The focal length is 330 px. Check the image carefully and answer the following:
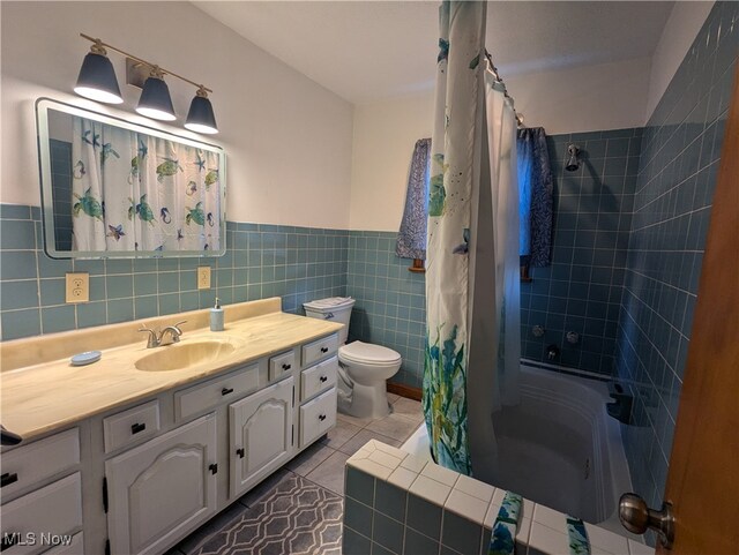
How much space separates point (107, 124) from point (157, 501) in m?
1.52

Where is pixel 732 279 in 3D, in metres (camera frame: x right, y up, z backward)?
(0.49, 0.00, -0.45)

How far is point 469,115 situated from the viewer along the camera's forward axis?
971 millimetres

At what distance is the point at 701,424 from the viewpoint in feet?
1.56

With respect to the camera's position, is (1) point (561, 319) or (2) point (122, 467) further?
(1) point (561, 319)

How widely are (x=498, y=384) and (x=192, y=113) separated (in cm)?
199

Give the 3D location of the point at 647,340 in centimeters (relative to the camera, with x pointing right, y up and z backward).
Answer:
(108, -25, -128)

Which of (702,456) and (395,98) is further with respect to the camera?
(395,98)

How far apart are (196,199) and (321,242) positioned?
41.6 inches

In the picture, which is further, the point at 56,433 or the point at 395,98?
the point at 395,98

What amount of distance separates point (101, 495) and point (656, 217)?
2.33m

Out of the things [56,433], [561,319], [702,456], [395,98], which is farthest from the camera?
[395,98]

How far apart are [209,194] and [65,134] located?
63 cm

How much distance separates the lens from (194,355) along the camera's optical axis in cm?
163

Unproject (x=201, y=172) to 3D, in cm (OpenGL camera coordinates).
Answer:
(-91, 57, -178)

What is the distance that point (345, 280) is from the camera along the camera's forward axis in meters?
3.01

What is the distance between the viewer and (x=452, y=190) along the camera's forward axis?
991mm

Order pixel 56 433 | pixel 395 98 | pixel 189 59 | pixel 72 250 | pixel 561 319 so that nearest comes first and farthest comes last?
pixel 56 433 < pixel 72 250 < pixel 189 59 < pixel 561 319 < pixel 395 98

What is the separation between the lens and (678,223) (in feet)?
3.58

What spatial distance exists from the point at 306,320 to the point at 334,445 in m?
0.82

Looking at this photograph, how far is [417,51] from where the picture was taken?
2.00m

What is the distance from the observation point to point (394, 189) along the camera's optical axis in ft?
9.02

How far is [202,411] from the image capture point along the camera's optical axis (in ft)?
4.38
